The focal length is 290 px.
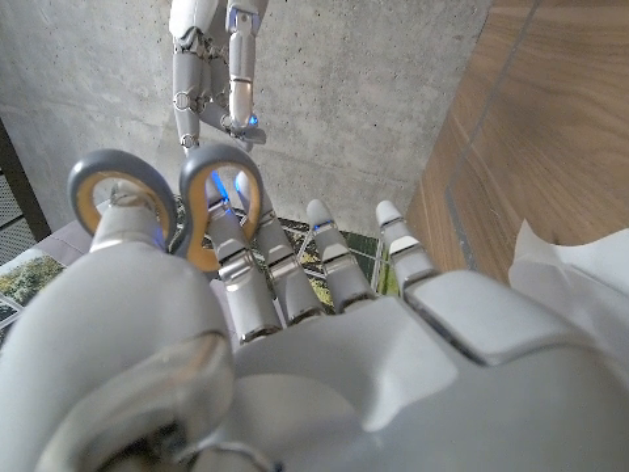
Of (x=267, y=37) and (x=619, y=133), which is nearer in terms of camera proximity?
(x=619, y=133)

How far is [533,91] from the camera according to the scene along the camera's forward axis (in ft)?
1.309

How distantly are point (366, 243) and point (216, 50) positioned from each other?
27.20 inches

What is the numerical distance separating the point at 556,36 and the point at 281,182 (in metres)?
0.650

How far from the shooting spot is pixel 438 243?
1.894 ft

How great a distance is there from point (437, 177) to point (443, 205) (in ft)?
0.350

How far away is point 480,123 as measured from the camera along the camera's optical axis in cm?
53.7

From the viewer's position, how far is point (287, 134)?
830mm

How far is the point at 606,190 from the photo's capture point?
26.2cm

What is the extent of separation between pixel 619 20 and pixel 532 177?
0.425ft

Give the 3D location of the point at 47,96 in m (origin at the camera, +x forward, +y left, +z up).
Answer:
(0.903, 0.933, 0.451)

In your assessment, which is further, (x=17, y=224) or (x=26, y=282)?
(x=17, y=224)

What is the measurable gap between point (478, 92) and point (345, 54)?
30.1 cm

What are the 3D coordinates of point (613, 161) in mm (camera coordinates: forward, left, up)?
(263, -225, 52)

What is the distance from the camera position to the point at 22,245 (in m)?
1.160

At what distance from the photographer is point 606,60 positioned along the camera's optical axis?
30.0 cm

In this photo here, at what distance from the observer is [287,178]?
899 mm

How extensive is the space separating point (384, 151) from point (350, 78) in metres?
0.192

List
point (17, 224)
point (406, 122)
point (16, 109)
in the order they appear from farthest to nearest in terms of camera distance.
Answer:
point (17, 224) > point (16, 109) > point (406, 122)

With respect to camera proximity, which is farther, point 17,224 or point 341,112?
point 17,224

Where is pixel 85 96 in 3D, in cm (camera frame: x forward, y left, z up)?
(87.9, 76.3, 42.9)

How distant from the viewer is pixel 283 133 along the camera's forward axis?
0.830 metres

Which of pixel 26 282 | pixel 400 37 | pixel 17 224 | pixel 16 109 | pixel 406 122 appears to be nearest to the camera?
pixel 26 282
